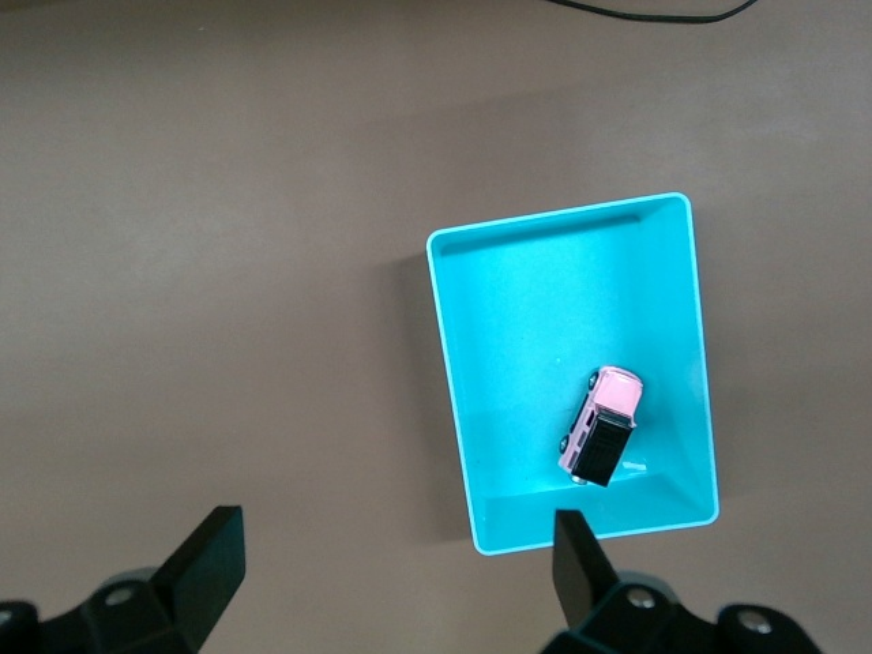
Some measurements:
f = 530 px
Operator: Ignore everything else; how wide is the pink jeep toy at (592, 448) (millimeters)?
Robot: 57 mm
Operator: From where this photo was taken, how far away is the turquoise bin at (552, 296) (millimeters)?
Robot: 579 mm
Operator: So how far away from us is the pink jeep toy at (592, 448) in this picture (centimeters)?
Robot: 54.7 cm
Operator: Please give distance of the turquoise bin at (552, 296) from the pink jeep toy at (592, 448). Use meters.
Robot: 0.167 m
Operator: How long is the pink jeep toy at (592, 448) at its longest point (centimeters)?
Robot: 13.2 cm
